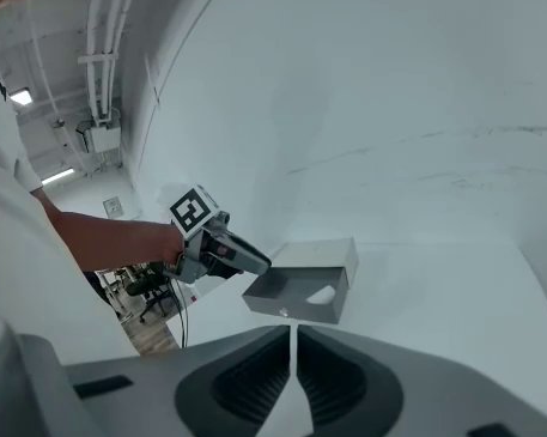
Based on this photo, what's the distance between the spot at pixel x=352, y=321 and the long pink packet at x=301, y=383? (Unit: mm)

not found

Depth reading at the spot at pixel x=237, y=220? (Unit: mm)

954

If I'm looking through this camera, how far away is the box at x=291, y=286? (Unit: mm)

421

